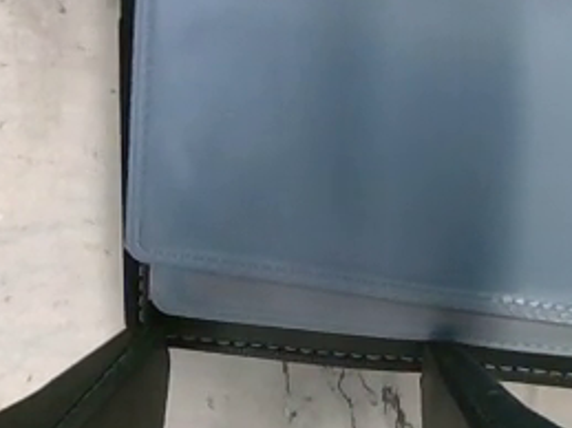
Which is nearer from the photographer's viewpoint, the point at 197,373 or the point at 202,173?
the point at 202,173

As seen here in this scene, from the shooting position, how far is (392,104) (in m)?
0.121

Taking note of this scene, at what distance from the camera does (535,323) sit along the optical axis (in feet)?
0.437

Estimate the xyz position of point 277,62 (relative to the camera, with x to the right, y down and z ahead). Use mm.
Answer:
(-1, -21, 120)

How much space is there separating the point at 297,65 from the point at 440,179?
26 mm

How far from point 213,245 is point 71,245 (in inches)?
1.27

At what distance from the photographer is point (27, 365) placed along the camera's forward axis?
0.536 feet

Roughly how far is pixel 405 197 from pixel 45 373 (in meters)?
0.080

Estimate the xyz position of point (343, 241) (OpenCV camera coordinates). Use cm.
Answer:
(0.9, 0.4, 13.0)

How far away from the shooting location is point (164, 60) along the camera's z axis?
0.122 metres

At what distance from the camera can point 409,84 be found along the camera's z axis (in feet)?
0.391

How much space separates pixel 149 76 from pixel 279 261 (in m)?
0.033

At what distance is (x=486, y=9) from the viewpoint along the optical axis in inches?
4.51

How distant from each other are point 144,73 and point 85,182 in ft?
0.097

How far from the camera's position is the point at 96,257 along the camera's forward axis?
15.1 cm

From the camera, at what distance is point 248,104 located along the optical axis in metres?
0.123

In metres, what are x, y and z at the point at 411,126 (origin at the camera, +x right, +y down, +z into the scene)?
(0.018, -0.012, 0.122)

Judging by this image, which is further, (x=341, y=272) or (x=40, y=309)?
(x=40, y=309)

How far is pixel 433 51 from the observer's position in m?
0.117

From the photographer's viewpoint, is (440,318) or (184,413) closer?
(440,318)
